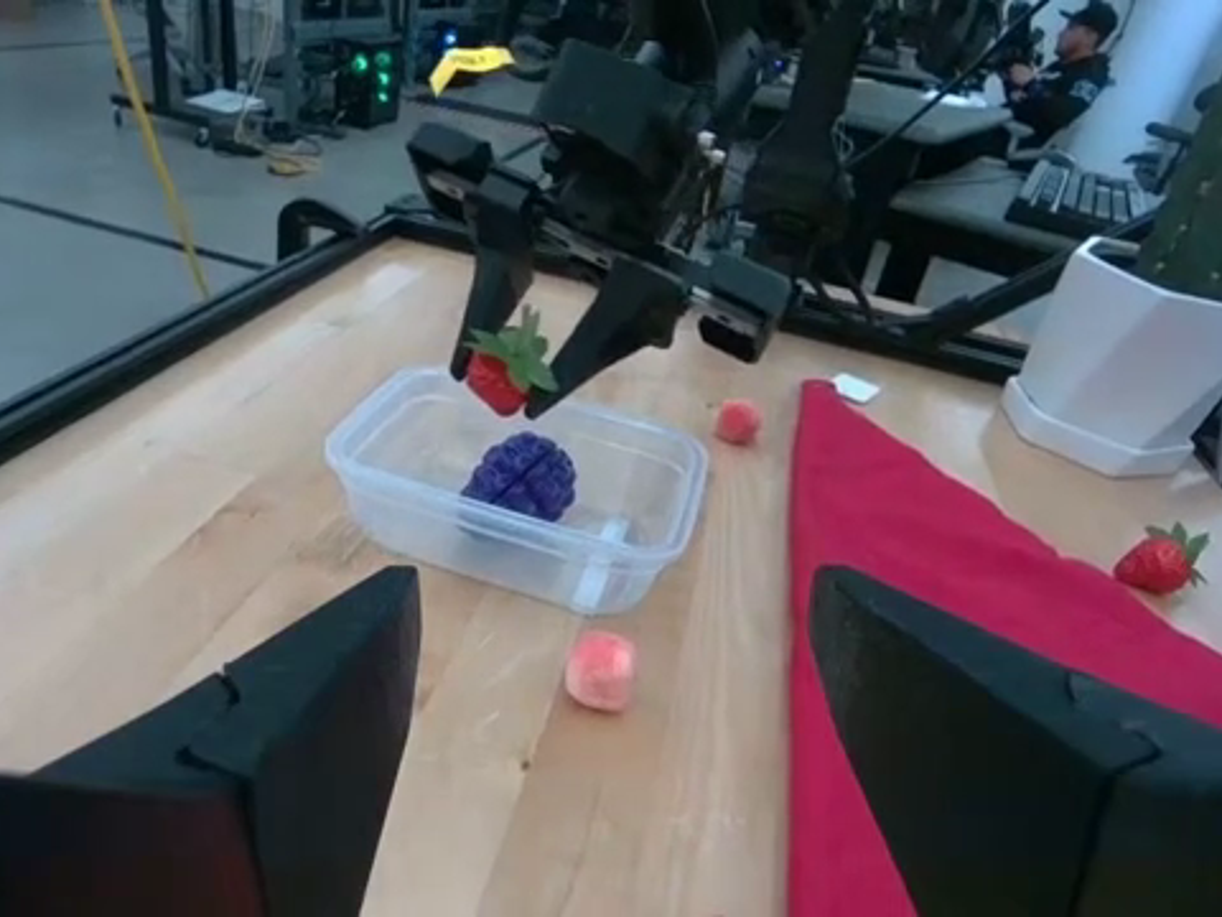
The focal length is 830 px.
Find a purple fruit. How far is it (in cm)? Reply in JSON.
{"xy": [520, 482], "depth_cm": 39.8}
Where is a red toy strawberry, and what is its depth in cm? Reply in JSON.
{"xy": [1154, 569], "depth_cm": 47.0}
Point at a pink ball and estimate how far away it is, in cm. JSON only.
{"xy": [599, 676], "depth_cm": 32.5}
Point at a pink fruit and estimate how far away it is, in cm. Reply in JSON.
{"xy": [739, 416], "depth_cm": 54.5}
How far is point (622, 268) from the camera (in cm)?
33.5
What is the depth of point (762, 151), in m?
0.686
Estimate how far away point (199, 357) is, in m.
0.532
